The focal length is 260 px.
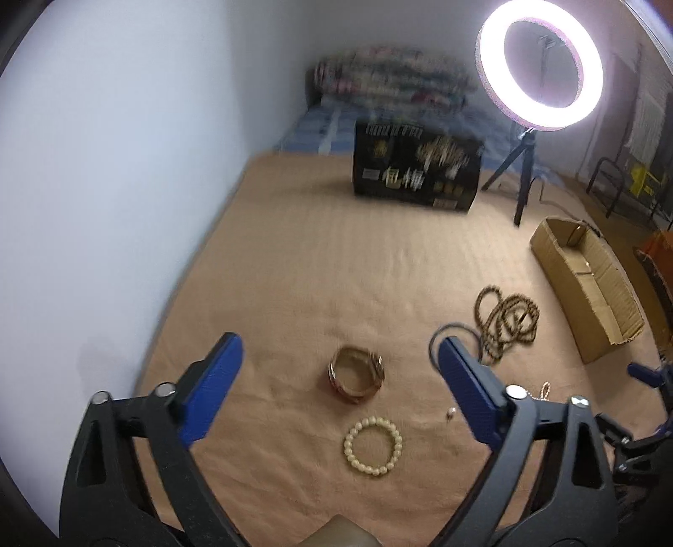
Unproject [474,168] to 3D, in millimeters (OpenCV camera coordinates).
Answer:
(246, -173, 395)

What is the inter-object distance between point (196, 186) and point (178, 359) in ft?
0.92

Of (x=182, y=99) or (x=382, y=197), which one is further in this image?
(x=382, y=197)

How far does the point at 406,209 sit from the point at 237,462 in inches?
18.00

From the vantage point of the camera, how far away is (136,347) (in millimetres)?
254

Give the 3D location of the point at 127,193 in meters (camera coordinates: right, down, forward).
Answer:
(-0.254, -0.087, 0.229)

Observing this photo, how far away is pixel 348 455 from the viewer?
199 millimetres

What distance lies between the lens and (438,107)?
0.97m

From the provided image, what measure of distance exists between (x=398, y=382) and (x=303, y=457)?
0.13 m

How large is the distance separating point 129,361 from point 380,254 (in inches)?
15.22

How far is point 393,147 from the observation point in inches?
16.07

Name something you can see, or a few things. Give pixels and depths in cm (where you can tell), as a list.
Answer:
- black printed box (414, 172): 42.7 cm
- tan blanket (316, 261): 36.7 cm
- lit ring light (540, 63)
- cream bead bracelet (372, 438)
- cardboard box (586, 286)
- gold-brown bangle (356, 375)

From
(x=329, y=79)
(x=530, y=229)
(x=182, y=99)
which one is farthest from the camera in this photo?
(x=329, y=79)

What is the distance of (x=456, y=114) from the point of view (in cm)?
102.4

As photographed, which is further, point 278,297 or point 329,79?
point 329,79

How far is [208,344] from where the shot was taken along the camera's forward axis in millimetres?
277

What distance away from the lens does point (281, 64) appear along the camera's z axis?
0.63m

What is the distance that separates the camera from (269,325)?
11.76 inches
